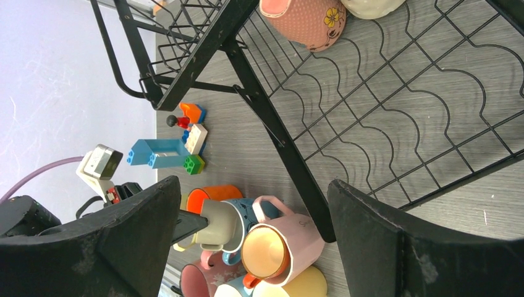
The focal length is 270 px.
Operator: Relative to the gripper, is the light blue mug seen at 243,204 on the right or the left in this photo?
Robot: Left.
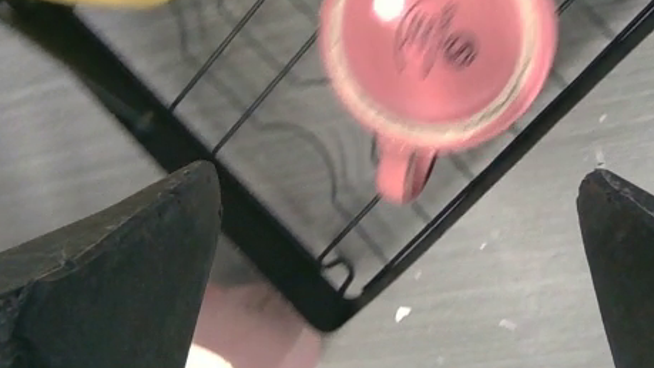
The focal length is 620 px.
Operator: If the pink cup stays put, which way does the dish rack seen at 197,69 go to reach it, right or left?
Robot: Right.
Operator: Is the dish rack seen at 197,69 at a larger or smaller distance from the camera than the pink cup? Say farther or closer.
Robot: Farther.
